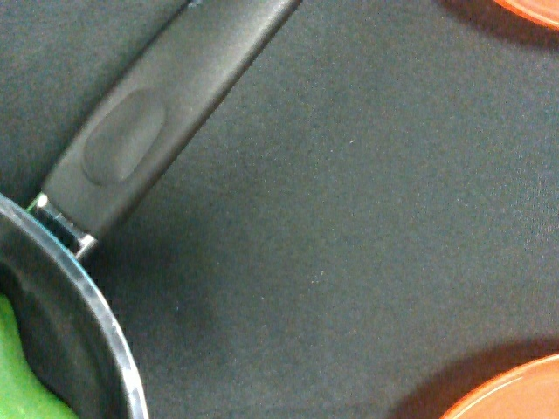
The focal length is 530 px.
Give me the range from the camera to the green vegetable at column 15, row 377.

~8.1 inches

distance from pixel column 212, row 119 to the green vegetable at column 15, row 377?

~5.0 inches

How far is pixel column 441, row 168 away from pixel column 473, row 158?

~0.5 inches

What's the depth of pixel column 37, row 323 in this frame?

~8.8 inches

Could you tell me how far apart pixel column 71, row 52 and pixel column 37, row 323 really are?

~4.5 inches

What's the depth of pixel column 505, row 242 in this frame?

~8.8 inches

